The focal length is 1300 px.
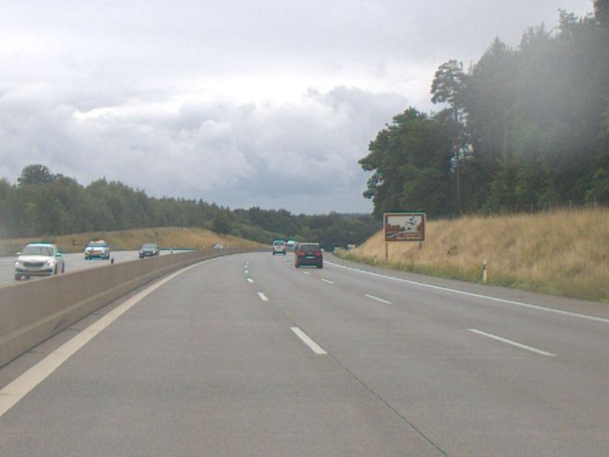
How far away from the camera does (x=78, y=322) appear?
24355mm

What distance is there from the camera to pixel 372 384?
581 inches

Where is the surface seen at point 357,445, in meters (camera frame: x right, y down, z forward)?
(0.40, 1.59, 10.03)

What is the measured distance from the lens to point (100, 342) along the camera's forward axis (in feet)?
66.1

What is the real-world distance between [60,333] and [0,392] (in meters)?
8.67

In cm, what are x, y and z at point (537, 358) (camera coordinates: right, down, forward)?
(332, 176, 1875)

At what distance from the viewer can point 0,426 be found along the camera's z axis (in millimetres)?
10671

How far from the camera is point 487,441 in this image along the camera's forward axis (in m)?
10.5

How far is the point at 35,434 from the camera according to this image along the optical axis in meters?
10.4

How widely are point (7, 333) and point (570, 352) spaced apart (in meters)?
8.43

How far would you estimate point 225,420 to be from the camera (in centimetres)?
1136

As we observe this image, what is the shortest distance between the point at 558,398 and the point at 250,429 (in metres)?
4.12

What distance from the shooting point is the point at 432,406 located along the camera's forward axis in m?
12.8

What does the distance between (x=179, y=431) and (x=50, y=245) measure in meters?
48.8

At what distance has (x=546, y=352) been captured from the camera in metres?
19.8

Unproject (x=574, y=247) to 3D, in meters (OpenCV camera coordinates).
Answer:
(13.45, 0.89, 65.78)
